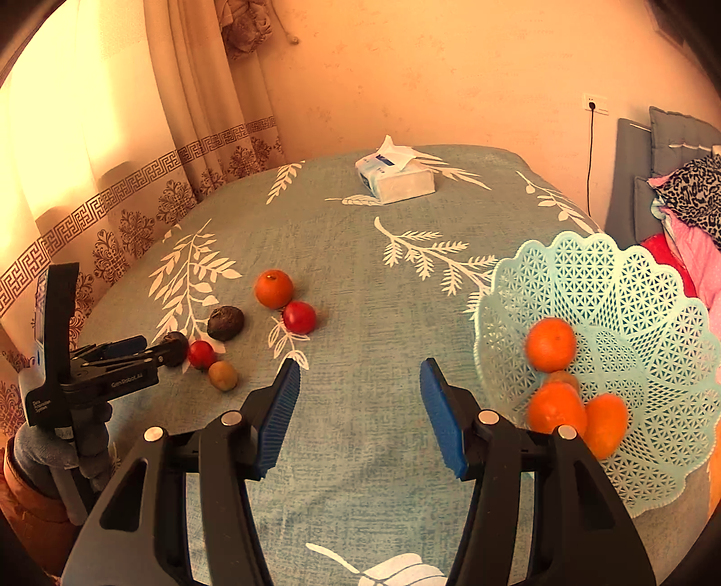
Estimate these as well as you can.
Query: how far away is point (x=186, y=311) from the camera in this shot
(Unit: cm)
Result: 30.0 centimetres, roughly.
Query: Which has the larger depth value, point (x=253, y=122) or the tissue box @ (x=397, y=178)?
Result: Point (x=253, y=122) is further away.
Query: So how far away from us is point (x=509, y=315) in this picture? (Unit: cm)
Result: Approximately 17.8 centimetres.
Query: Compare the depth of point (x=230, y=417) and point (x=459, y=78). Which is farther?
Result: Point (x=459, y=78) lies farther out.
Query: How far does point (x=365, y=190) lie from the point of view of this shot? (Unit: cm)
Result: That's 45.8 centimetres.
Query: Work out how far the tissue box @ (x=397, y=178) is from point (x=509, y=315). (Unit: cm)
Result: Straight line: 27.6 centimetres.
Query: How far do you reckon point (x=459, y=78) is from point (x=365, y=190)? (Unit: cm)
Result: It's about 90.0 centimetres.
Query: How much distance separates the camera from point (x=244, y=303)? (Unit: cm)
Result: Its depth is about 29.0 centimetres.
